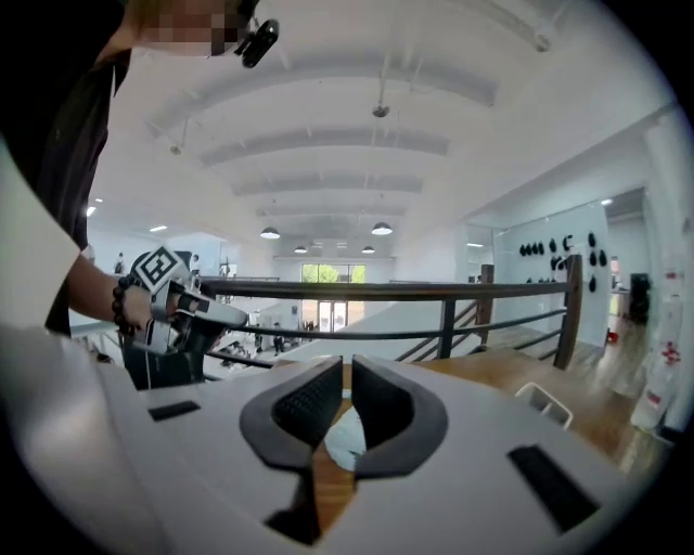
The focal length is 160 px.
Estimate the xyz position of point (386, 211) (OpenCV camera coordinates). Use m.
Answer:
(1.351, -2.051, 5.216)

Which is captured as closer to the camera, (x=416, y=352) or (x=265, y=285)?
(x=265, y=285)

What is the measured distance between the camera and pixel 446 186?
113.88 inches

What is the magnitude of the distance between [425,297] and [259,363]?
2.827ft

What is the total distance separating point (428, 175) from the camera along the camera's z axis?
11.583 feet

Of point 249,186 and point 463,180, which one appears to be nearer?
point 463,180

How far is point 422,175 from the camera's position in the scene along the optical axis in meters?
3.56

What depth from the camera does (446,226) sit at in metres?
3.14

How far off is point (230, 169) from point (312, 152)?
7.073ft

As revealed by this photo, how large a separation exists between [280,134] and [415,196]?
153.80 inches

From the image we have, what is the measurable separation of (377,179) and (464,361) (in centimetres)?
445.5

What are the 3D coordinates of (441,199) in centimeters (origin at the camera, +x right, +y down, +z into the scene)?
(210.8, -160.9, 312.6)

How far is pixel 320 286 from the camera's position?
0.70 m

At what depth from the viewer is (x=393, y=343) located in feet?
7.10

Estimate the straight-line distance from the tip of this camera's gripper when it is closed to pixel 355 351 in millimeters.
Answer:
2344

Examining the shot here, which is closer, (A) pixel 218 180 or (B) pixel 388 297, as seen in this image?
(B) pixel 388 297

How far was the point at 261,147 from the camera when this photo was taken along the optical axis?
2.69m

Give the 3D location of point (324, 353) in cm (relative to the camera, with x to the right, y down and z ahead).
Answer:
(-31.3, 117.5, 219.6)

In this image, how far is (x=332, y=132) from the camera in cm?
255.9

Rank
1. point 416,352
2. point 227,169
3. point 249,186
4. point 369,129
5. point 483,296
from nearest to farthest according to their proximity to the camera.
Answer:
point 483,296 < point 416,352 < point 369,129 < point 227,169 < point 249,186

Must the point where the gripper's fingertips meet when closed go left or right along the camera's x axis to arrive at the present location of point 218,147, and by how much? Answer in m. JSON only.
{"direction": "left", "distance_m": 2.725}

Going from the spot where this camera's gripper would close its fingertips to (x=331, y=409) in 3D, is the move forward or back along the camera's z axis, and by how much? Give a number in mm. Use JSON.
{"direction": "back", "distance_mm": 30}

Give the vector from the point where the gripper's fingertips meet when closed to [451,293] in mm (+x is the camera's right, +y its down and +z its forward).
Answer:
(499, 43, 576)

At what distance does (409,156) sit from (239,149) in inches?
146.24

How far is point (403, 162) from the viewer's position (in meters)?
3.19

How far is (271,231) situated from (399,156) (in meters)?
3.67

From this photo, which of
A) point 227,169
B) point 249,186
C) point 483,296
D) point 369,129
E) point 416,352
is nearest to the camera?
point 483,296
